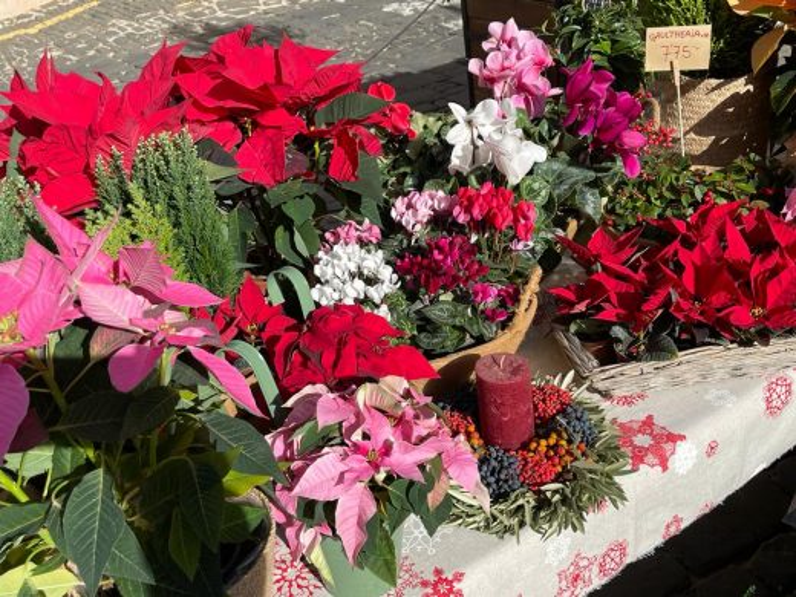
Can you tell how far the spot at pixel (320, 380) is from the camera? Estimated at 5.7 ft.
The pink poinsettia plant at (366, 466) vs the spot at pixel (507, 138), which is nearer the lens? The pink poinsettia plant at (366, 466) is nearer.
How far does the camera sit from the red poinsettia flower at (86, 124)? It's about 6.2 ft away.
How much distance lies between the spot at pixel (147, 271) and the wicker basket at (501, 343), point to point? They're about 2.1 ft apart.
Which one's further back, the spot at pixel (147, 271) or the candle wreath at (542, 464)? The candle wreath at (542, 464) sits farther back.
